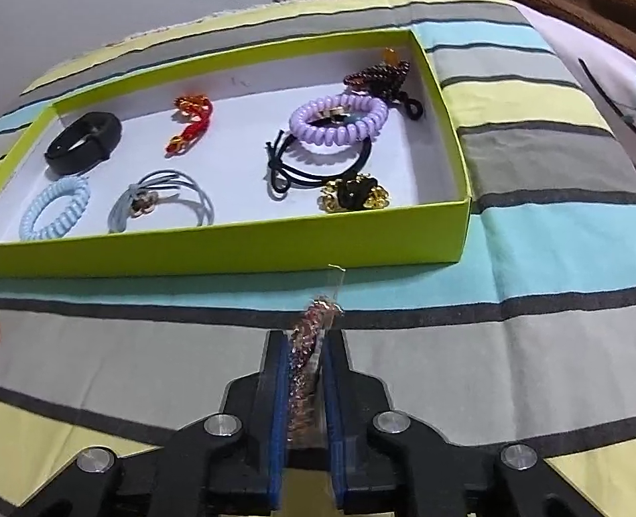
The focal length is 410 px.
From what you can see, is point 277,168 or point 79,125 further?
point 79,125

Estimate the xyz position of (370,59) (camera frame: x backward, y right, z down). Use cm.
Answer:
(-23.5, 3.4, -12.4)

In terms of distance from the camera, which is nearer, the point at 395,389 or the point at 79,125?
the point at 395,389

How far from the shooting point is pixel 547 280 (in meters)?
0.142

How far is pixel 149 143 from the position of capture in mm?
244

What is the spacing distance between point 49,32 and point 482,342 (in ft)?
4.589

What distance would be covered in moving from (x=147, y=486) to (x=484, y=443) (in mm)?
100

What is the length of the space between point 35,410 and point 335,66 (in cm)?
25.4

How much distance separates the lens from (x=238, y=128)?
235 mm

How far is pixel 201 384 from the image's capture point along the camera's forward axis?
14.4 cm

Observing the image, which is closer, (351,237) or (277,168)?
(351,237)

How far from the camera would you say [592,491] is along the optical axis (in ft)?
0.307

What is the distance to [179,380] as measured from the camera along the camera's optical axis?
5.74 inches

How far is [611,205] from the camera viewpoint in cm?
15.5

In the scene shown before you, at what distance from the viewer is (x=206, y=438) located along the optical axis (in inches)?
2.93

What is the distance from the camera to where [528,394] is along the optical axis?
12.0cm

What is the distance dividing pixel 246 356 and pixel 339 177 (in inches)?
3.64

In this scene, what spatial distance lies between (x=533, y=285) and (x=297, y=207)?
0.107 meters

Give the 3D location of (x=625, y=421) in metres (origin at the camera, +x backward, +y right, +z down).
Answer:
(-0.103, 0.105, 0.056)

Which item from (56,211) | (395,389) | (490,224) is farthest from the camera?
(56,211)

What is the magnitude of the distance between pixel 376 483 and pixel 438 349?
76 millimetres

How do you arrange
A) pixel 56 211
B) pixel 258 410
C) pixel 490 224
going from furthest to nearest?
pixel 56 211 → pixel 490 224 → pixel 258 410

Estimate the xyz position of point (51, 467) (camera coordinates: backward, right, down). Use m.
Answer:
(-0.126, -0.106, 0.087)
